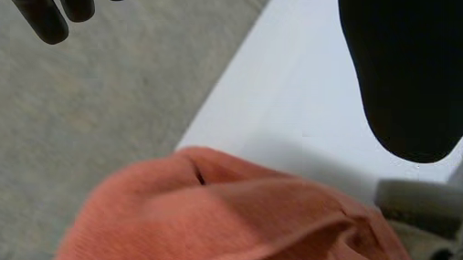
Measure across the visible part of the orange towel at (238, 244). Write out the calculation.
Physical size ≈ 19.4 cm
Opposite edges: (61, 244), (401, 244)
Apparent size = 401 - 61 = 340 px
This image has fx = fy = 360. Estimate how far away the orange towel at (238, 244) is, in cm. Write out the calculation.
Distance = focal length · physical size / apparent size = 360 · 19.4 / 340 = 20.5 cm
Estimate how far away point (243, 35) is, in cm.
58.7
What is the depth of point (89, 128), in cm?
53.7
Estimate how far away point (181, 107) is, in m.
0.579
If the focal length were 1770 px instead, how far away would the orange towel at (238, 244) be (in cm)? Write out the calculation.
Distance = focal length · physical size / apparent size = 1770 · 19.4 / 340 = 101.0 cm
